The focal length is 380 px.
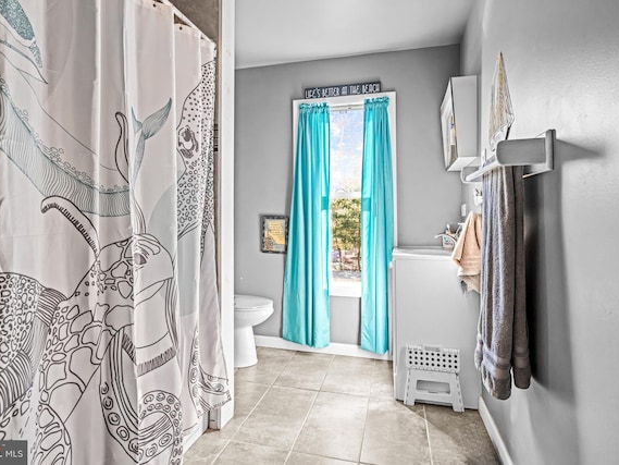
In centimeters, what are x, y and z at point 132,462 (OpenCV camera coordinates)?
(-52, 67, 110)

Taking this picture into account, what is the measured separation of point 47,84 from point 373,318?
8.71ft

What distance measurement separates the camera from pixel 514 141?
1201 millimetres

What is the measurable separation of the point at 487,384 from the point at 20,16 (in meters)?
1.80

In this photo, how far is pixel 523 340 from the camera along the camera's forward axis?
131cm

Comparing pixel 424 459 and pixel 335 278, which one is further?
pixel 335 278

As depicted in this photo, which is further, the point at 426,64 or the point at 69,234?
the point at 426,64

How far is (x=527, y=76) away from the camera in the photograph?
1456 millimetres

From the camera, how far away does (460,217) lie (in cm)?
299

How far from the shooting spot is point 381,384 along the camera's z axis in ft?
8.58

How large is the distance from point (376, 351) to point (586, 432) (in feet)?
7.00

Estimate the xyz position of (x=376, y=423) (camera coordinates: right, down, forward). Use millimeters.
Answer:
(368, 1043, 2096)

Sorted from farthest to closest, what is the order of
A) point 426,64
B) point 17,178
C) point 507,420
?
point 426,64, point 507,420, point 17,178

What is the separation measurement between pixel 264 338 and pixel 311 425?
1420 mm

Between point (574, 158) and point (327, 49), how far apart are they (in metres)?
2.49

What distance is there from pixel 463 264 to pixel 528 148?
37.6 inches

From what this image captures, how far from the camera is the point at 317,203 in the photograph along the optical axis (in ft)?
10.6

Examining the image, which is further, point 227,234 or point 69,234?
point 227,234

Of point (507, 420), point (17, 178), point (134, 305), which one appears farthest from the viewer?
point (507, 420)

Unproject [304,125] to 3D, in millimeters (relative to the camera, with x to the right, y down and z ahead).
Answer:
(-49, -921, 3289)

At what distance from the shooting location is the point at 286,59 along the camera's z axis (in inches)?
130

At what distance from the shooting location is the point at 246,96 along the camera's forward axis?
350 centimetres

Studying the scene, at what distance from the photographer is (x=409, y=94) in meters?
3.12
